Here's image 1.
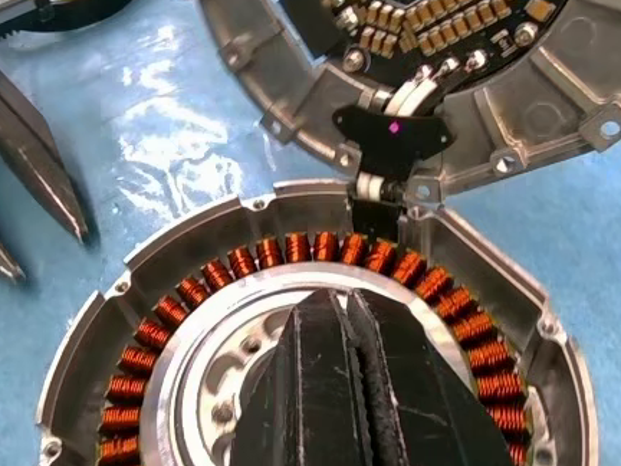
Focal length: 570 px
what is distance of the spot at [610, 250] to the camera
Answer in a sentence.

It's 5.5 inches away.

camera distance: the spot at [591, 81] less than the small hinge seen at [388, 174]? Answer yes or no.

Yes

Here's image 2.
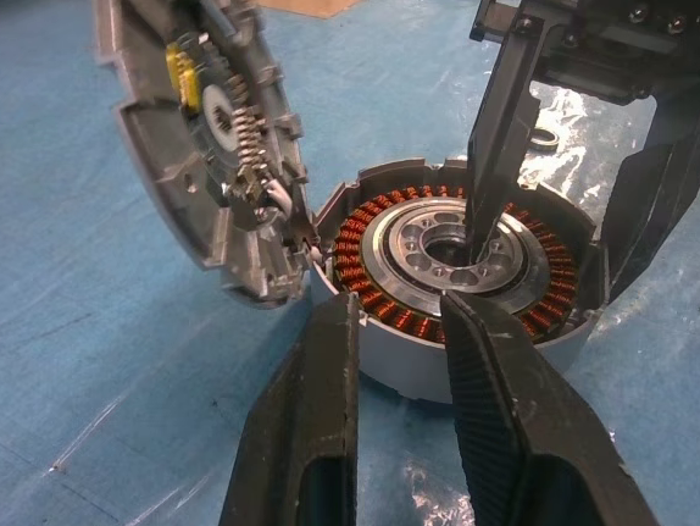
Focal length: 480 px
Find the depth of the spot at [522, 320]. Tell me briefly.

Close to 5.5 inches.

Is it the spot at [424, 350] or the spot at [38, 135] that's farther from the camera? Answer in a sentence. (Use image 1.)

It would be the spot at [38, 135].

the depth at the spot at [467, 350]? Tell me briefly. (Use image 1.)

Close to 4.3 inches.

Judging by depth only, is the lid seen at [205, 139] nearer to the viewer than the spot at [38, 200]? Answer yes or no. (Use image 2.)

Yes

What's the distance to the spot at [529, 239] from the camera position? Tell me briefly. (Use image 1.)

Maybe 5.7 inches.

